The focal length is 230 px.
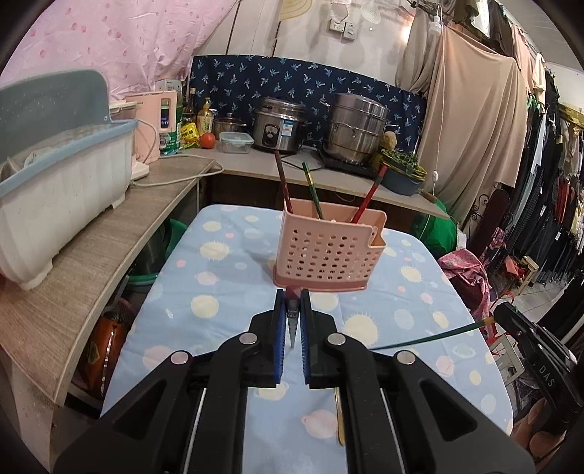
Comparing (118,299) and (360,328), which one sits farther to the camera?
(118,299)

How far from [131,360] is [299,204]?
35.8cm

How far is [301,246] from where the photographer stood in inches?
13.74

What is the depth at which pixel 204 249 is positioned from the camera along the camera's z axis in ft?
1.433

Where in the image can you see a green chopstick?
(427,339)

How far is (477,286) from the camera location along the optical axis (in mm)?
945

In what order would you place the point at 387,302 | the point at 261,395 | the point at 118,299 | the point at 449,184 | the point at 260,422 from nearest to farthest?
the point at 260,422
the point at 261,395
the point at 387,302
the point at 118,299
the point at 449,184

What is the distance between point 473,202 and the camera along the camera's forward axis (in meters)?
1.162

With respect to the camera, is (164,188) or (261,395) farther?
(164,188)

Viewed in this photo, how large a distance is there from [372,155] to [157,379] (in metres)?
1.114

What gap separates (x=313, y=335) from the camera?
80 mm

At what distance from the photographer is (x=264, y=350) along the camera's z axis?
7.3 centimetres

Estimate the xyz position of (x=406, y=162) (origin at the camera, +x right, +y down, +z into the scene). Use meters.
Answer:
(0.489, -0.318, 0.840)

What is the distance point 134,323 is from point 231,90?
1.274 metres

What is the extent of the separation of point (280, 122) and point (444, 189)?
120.2 cm

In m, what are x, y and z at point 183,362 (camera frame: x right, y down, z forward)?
(-0.035, 0.040, 0.057)

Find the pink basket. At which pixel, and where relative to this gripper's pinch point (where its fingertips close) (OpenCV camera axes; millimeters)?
[324, 252], offset (51, -10, 224)

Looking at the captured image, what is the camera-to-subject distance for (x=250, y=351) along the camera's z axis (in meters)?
0.069

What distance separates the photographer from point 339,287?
0.407 metres
